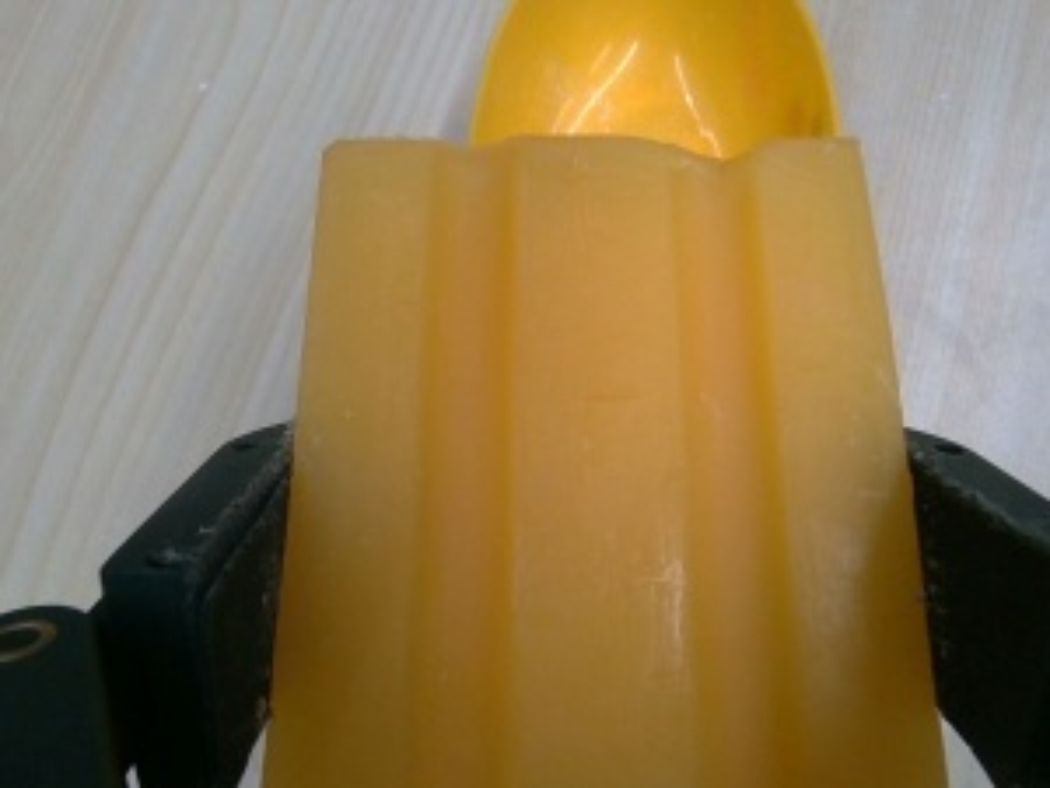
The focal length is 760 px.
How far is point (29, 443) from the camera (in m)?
0.217
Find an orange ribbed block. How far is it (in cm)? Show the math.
Position in the image: (603, 653)
Endpoints: (295, 490), (908, 490)
Apparent span = 908 - 295 = 613 px
Physical span ≈ 6.5 cm
Distance from the camera = focal length * physical span / apparent span = 760 * 6.5 / 613 = 8.1 cm
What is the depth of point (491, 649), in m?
0.076
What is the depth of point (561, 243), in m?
0.085
